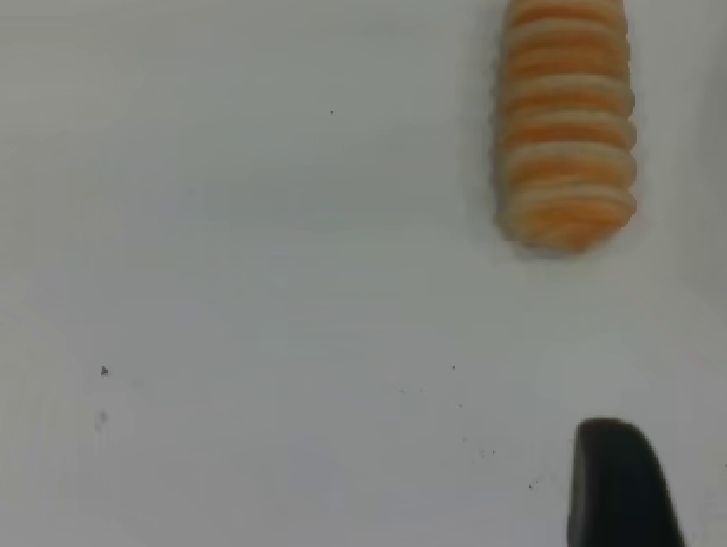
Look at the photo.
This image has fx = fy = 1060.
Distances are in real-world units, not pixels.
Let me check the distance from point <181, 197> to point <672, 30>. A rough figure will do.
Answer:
10 inches
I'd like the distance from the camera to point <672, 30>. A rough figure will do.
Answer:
21 inches
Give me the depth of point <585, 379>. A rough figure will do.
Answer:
19 inches
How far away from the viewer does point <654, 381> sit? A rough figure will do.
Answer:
19 inches
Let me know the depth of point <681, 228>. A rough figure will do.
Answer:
20 inches
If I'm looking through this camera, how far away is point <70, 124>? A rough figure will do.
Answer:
21 inches
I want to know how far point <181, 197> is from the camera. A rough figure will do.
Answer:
20 inches
